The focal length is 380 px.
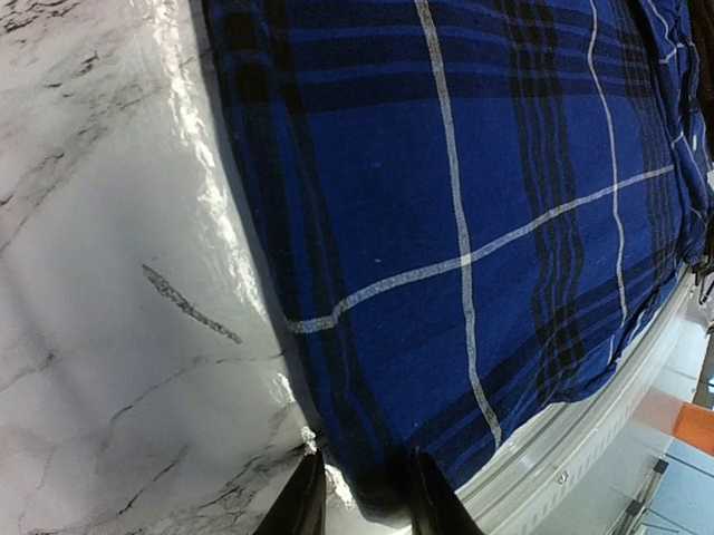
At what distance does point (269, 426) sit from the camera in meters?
0.09

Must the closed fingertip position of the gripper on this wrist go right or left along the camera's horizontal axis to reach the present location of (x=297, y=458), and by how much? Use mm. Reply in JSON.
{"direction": "left", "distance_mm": 20}

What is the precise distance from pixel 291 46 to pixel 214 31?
17mm

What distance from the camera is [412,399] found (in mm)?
104

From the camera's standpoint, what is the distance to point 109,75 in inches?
2.24

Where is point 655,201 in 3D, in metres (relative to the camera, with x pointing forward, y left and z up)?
(0.165, -0.163, 0.041)

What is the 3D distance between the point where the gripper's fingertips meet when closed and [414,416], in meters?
0.02

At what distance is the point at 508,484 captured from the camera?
0.17m

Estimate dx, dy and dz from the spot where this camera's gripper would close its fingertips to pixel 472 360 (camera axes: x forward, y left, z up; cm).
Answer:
(2.0, -3.3, 2.6)

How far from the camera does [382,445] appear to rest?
0.325 ft

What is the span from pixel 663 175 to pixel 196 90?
0.765 ft

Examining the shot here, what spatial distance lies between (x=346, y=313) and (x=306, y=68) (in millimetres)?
56

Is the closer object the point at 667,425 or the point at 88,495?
the point at 88,495

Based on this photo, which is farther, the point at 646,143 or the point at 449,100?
the point at 646,143

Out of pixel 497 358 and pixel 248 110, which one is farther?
pixel 497 358

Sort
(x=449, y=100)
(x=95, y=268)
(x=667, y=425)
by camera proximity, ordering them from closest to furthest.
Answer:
(x=95, y=268) → (x=449, y=100) → (x=667, y=425)

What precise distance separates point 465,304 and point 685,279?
1.143 feet

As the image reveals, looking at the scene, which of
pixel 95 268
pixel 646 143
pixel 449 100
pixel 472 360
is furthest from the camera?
pixel 646 143

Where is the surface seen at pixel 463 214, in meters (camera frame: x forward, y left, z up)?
(0.100, -0.027, 0.017)

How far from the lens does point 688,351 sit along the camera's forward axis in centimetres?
38.7

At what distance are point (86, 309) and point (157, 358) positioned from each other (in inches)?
0.76

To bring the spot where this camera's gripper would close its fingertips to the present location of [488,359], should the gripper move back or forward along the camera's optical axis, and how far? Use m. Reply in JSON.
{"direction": "forward", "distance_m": 0.024}

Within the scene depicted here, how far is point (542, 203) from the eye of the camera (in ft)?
0.39

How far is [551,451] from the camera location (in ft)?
0.60

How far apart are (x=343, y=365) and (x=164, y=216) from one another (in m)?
0.05

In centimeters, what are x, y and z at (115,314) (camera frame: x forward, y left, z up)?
(6.8, 5.3, -0.8)

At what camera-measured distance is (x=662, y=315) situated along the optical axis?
25.4cm
